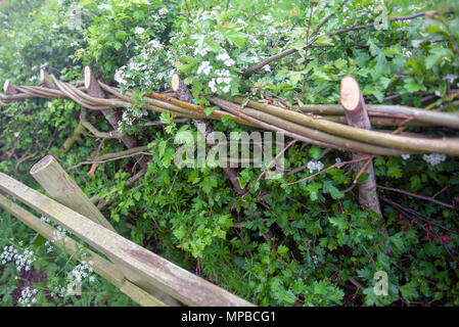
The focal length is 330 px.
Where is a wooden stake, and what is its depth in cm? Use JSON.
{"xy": [362, 123], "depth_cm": 82.8}
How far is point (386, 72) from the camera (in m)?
0.877
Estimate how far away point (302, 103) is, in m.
0.937
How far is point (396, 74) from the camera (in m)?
0.877
